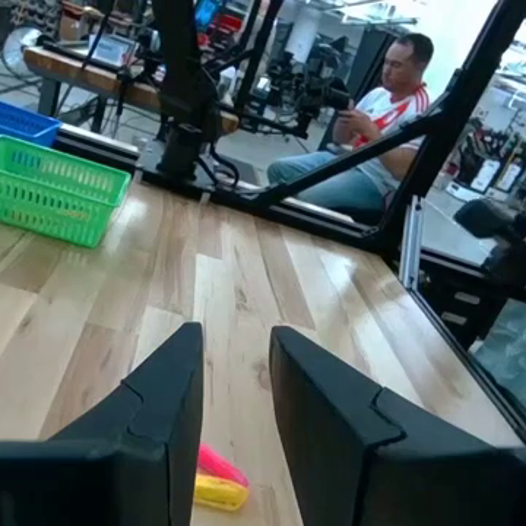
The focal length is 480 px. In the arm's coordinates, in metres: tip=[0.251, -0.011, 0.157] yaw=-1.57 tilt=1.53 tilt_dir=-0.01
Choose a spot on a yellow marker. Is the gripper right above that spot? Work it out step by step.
Yellow marker: pixel (219, 494)
Where the gripper would land: below the picture
Error right in the picture ~ 0.050 m
Error up in the picture ~ 0.105 m
Picture right, in the arm's axes = (cos(yaw), sin(yaw)) = (cos(-1.57), sin(-1.57)) = (0.001, -1.000)
Picture up, in the arm's axes = (-sin(yaw), cos(yaw)) = (1.000, 0.001)
Move = error right * picture right + error up * picture up = 0.050 * (0.001, -1.000) + 0.105 * (1.000, 0.001) = (0.105, -0.050) m
Goal = tip + move = (0.251, -0.011) + (0.105, -0.050) = (0.356, -0.061) m
Distance to move = sqrt(0.105**2 + (-0.050)**2) = 0.116 m
Lined up (within 0.02 m)? 0.116 >= 0.02, so no
